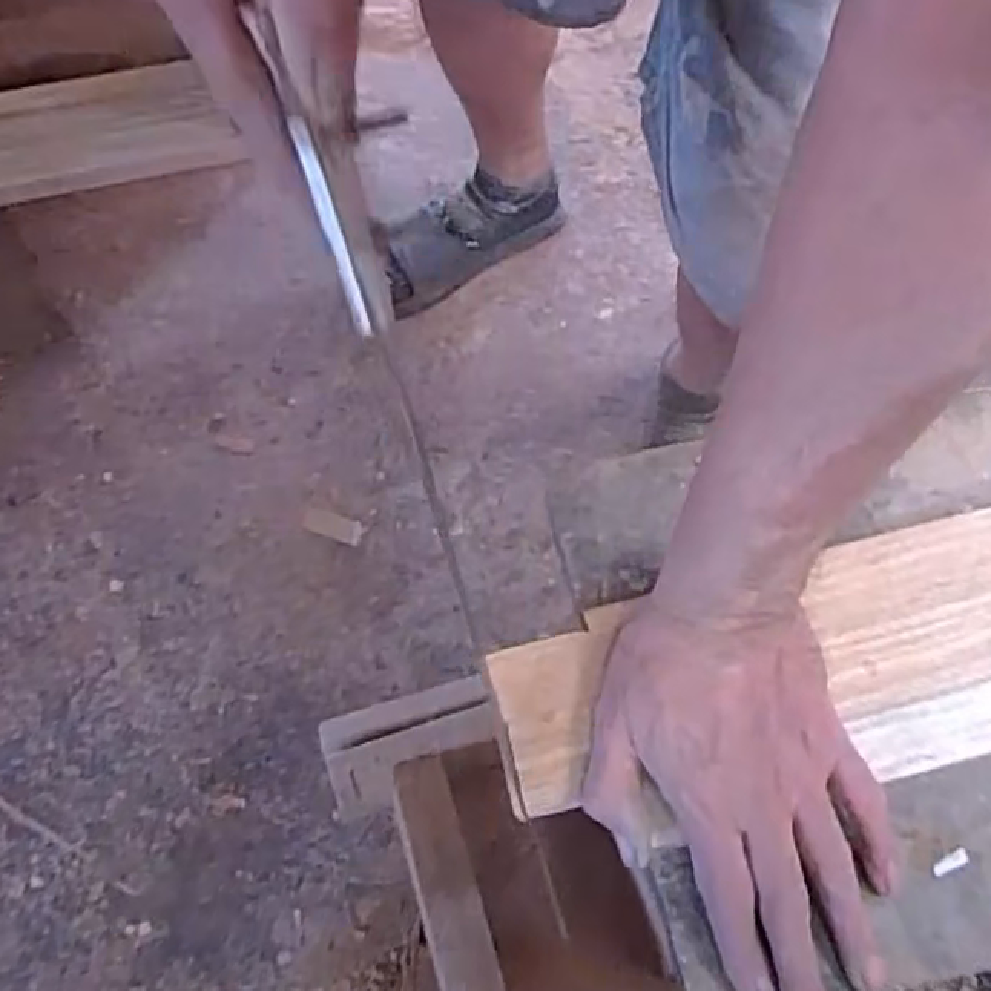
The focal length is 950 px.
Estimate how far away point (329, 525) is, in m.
0.946
